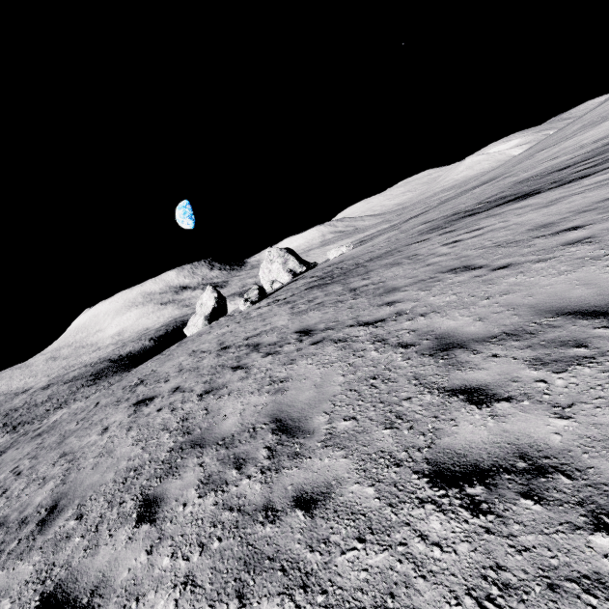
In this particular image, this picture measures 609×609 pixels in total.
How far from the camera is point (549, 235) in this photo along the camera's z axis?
6.86 metres

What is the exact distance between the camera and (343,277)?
1427 centimetres

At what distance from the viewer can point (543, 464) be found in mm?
2285

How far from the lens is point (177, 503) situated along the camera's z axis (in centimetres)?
372

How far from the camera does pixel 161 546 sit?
3.16 metres

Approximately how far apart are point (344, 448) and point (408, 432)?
713 millimetres

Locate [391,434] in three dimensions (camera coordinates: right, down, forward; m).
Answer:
(0.91, 1.37, 3.23)

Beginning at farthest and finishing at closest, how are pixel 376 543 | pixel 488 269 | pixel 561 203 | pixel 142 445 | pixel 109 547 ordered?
1. pixel 561 203
2. pixel 488 269
3. pixel 142 445
4. pixel 109 547
5. pixel 376 543

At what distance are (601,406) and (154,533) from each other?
450 centimetres

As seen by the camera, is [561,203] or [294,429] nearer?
[294,429]

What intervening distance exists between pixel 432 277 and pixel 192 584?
7326 millimetres

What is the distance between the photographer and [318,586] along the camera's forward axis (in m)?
2.18

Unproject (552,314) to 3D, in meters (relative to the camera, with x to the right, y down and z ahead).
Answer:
(3.25, 0.13, 4.03)

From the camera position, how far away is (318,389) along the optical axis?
15.8 ft

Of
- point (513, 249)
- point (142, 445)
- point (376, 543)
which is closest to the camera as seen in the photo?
point (376, 543)

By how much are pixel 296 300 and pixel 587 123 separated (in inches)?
1384

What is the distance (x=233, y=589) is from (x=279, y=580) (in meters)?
0.41

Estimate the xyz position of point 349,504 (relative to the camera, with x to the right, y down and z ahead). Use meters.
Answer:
(0.39, 1.74, 2.67)

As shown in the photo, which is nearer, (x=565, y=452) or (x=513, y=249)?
(x=565, y=452)

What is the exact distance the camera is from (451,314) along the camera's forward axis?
5301 millimetres

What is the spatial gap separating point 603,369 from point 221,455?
447 cm

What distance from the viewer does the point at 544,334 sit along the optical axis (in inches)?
146

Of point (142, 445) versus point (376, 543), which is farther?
point (142, 445)
